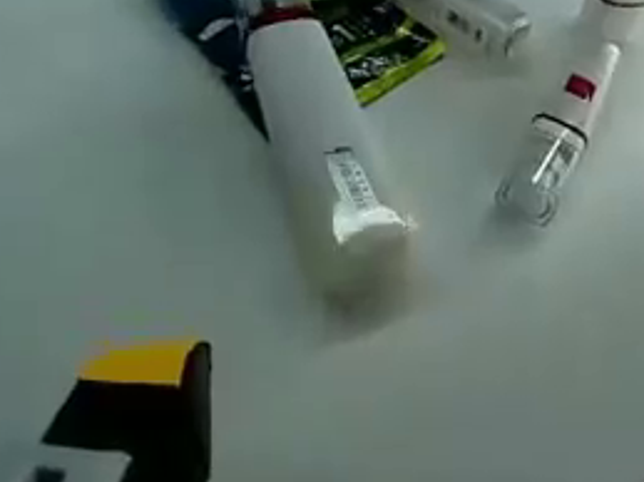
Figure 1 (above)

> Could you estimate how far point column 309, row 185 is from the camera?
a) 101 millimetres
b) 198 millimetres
b
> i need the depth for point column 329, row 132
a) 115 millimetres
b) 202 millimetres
b
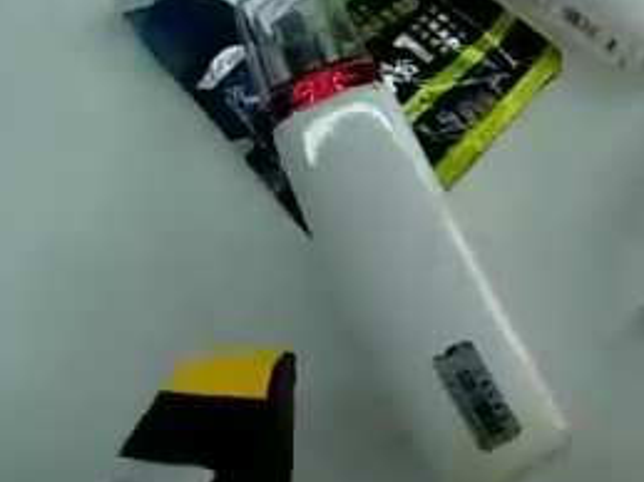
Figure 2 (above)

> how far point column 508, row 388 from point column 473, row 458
22 millimetres
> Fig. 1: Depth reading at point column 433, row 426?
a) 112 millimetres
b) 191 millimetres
b
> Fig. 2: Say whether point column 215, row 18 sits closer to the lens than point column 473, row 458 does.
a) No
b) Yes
a
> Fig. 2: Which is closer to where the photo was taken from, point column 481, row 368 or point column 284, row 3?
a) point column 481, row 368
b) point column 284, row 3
a
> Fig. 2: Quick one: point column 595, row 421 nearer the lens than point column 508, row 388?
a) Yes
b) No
b
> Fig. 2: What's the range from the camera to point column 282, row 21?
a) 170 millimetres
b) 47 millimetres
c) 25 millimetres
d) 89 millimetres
a
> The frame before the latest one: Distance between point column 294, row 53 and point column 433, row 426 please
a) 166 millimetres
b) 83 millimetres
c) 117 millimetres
a
